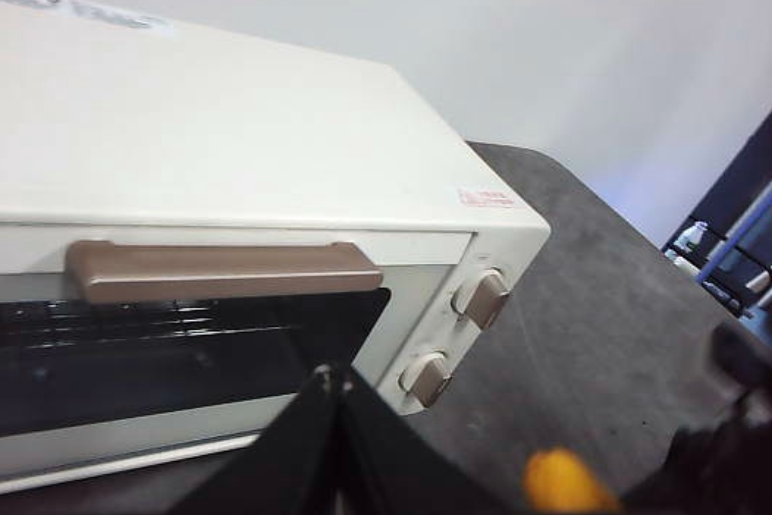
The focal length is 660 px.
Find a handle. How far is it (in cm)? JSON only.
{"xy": [112, 273], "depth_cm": 23.5}
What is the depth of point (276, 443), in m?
0.097
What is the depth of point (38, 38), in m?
0.332
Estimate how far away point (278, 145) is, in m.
0.338
